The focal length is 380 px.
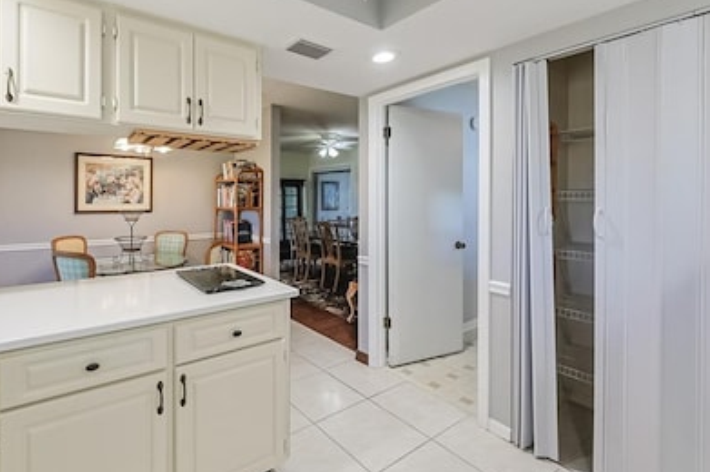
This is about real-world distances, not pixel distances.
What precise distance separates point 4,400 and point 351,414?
189 centimetres

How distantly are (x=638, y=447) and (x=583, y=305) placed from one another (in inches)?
36.5

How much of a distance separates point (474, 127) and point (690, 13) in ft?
7.22

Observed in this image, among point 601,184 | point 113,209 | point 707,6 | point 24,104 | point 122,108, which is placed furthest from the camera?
point 113,209

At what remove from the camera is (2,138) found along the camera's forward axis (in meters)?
3.08

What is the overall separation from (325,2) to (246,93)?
1.96 feet

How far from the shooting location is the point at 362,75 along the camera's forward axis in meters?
2.60

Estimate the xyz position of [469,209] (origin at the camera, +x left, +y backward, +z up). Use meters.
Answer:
(-1.04, -4.21, 0.31)

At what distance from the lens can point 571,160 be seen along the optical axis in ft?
9.24

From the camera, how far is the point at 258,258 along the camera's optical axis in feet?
15.4

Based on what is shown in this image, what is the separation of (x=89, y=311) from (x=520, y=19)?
2.26 m

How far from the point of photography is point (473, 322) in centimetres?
421

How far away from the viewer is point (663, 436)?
1992mm

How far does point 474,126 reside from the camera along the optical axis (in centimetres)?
393

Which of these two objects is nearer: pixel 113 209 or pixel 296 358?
pixel 296 358

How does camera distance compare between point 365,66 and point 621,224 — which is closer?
point 621,224

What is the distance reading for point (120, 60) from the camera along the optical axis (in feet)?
4.66

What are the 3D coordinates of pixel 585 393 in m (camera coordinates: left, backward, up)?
(-1.40, -3.04, -0.99)

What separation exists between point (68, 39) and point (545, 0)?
201 cm

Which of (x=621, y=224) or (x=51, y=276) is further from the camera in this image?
(x=51, y=276)

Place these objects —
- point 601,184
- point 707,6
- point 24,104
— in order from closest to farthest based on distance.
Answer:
point 24,104
point 707,6
point 601,184

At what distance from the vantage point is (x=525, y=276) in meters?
2.29

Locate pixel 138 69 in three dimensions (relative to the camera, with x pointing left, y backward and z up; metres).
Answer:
(0.98, -1.48, 0.75)
